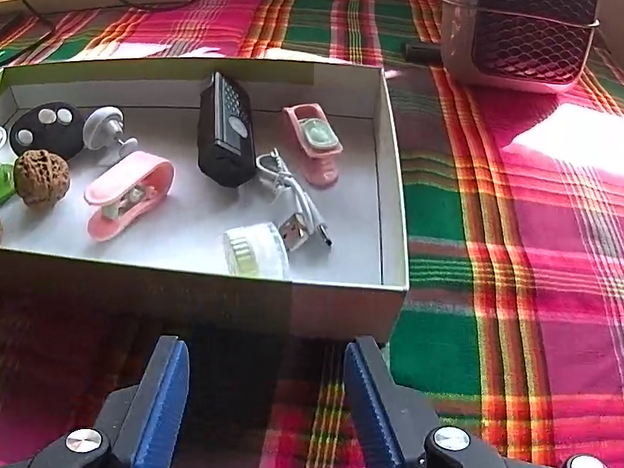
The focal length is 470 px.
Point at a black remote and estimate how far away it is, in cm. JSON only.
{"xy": [225, 133], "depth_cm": 21.3}
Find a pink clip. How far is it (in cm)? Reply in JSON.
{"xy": [130, 194], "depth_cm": 20.8}
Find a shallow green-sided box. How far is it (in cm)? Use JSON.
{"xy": [143, 282], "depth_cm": 15.7}
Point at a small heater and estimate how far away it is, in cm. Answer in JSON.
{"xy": [525, 14], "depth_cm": 24.2}
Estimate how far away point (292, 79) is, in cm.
24.9
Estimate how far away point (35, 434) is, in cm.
14.6
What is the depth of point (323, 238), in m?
0.202
